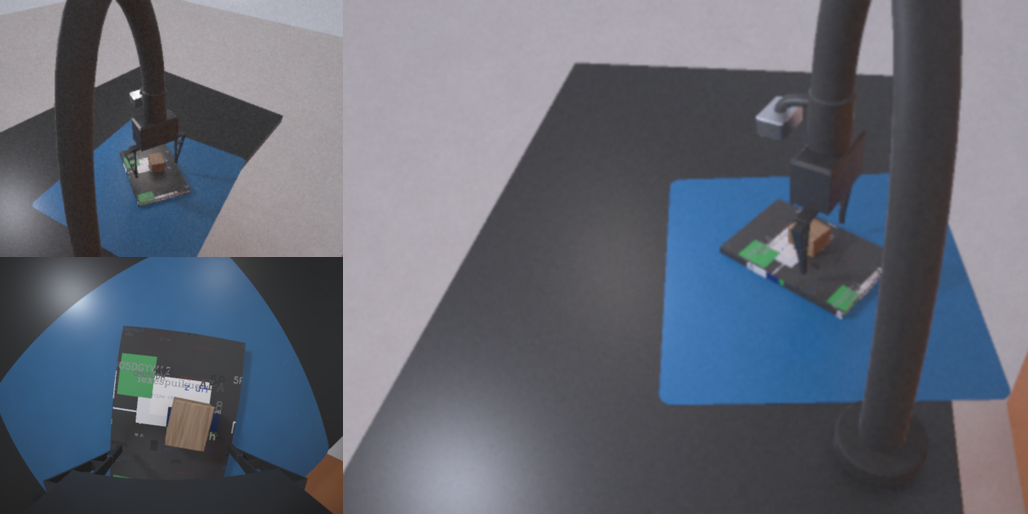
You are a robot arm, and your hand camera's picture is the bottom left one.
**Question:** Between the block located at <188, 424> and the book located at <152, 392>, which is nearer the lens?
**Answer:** The block is closer.

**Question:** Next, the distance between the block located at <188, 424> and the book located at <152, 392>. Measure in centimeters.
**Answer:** Best guess: 4.9 centimeters.

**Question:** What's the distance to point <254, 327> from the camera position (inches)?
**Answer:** 7.0 inches or so.

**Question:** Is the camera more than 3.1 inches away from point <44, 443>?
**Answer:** Yes.

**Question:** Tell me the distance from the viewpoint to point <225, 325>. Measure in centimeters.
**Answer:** I'd estimate 17.8 centimeters.

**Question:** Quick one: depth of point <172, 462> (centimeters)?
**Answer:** Estimated at 17.2 centimeters.

